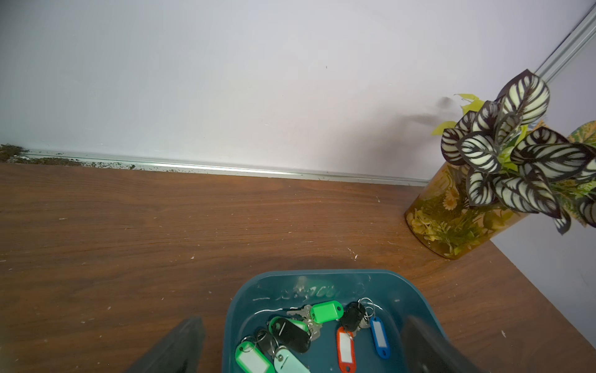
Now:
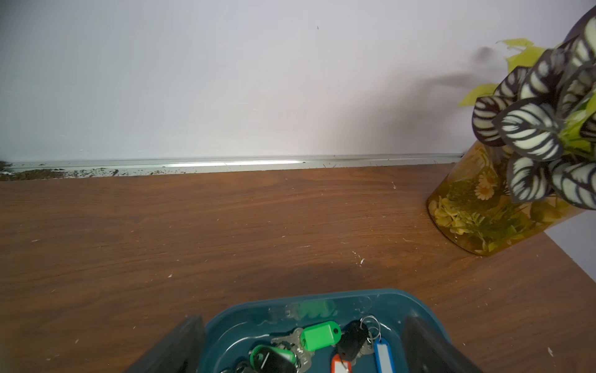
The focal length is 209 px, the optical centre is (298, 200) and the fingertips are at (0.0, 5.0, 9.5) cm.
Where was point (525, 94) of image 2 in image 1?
[475, 128]
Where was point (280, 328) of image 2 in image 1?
[292, 304]
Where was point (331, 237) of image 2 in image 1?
[330, 236]
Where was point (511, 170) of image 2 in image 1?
[469, 182]
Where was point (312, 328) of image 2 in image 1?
[319, 305]
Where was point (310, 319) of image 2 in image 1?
[317, 298]
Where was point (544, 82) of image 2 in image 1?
[486, 121]
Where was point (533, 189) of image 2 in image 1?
[484, 196]
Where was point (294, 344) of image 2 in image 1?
[305, 317]
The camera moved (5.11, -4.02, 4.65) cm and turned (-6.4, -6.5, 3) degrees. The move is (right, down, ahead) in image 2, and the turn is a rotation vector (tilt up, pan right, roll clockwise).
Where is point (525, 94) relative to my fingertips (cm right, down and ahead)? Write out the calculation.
Match in image 1: (475, 128)
Lens distortion: small
Corrected for the turn = (475, 128) rotated by (6.4, 6.5, -3) degrees = (526, 79)
Shift in y = 79 - 94 = -15 px
Pixels from centre = 79 - 200 = -121 px
Depth = (focal length · move down - pixels from centre · move ahead) / shift = (209 · (-4.02) - (-121) · 4.65) / (-15) = (-840.18 - (-562.65)) / (-15) = -277.53 / (-15) = 18.5 cm
Right of the camera ≈ 20.0 cm
Down from the camera ≈ -8.9 cm
Offset = (right, down, depth) - fingertips = (20.0, -8.9, 18.5) - (0.0, 5.0, 9.5) = (20.0, -13.9, 9.0) cm
Is that point where the fingertips would close? no
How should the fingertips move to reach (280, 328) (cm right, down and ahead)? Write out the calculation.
Match in image 1: (292, 304)
Lens distortion: small
Corrected for the turn = (292, 304) rotated by (6.4, 6.5, -3) degrees = (320, 276)
Shift in y = 276 - 328 = -52 px
Pixels from centre = 276 - 200 = 76 px
Depth = (focal length · move down - pixels from centre · move ahead) / shift = (209 · (-4.02) - 76 · 4.65) / (-52) = (-840.18 - 353.4) / (-52) = -1193.58 / (-52) = 23.0 cm
Right of the camera ≈ -2.0 cm
Down from the camera ≈ 13.1 cm
Offset = (right, down, depth) - fingertips = (-2.0, 13.1, 23.0) - (0.0, 5.0, 9.5) = (-2.0, 8.1, 13.5) cm
Is that point where the fingertips would close? no
